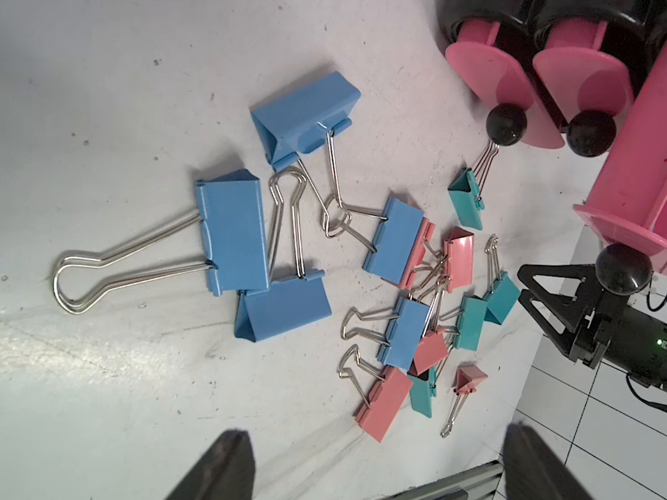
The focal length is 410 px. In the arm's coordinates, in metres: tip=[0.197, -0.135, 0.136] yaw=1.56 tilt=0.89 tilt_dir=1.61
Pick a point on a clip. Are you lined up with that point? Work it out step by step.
Clip: at (299, 118)
Where the gripper would land, going straight down: (132, 262)
Offset right in the image ≈ 0.078 m
Offset up in the image ≈ 0.043 m
Image right, in the arm's axes = (cos(yaw), sin(yaw)) = (cos(1.56), sin(1.56)) = (0.011, 1.000)
Image up, in the arm's axes = (-sin(yaw), cos(yaw)) = (-1.000, 0.011)
Move = offset right × image right + offset up × image up = 0.078 × (0.011, 1.000) + 0.043 × (-1.000, 0.011) = (-0.042, 0.078) m
Goal = tip + move = (0.197, -0.135) + (-0.042, 0.078) = (0.155, -0.057) m
Distance to move = √((-0.042)² + 0.078²) = 0.089 m
Lined up (within 0.02 m)? 0.089 ≥ 0.02, so no
